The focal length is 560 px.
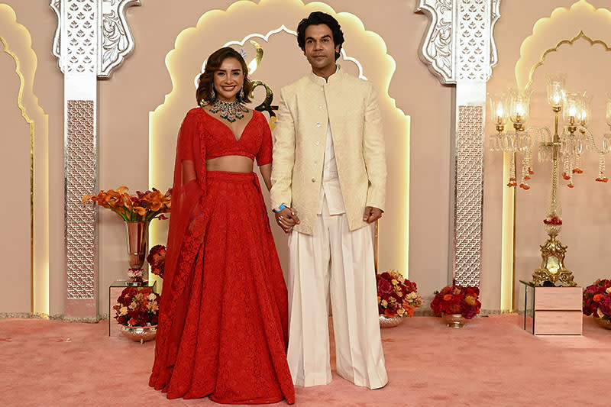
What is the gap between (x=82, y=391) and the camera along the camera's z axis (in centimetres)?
277

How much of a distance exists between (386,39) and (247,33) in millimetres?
1075

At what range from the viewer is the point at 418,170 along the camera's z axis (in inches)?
175

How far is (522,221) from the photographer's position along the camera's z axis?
448 cm

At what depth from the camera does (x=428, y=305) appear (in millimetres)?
4453

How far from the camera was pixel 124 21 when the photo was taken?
13.8ft

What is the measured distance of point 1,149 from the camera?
14.0ft

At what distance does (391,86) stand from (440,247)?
52.1 inches

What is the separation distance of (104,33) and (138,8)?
0.32 meters

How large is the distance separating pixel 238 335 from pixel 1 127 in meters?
2.83

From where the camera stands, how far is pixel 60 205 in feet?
14.0

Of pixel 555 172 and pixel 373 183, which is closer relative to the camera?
pixel 373 183

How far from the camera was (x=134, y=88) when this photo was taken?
4270mm

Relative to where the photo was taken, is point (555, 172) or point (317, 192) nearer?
point (317, 192)

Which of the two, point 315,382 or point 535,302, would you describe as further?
point 535,302

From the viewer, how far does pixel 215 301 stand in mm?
2711

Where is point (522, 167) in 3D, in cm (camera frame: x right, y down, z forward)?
(172, -29, 448)

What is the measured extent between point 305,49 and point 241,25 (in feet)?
5.47

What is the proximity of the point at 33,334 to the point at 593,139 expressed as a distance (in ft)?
14.6

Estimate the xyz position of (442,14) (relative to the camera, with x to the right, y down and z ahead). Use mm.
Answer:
(1057, -1460, 4340)

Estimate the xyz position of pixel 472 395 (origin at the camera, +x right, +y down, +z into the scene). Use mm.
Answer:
(813, 934, 2744)
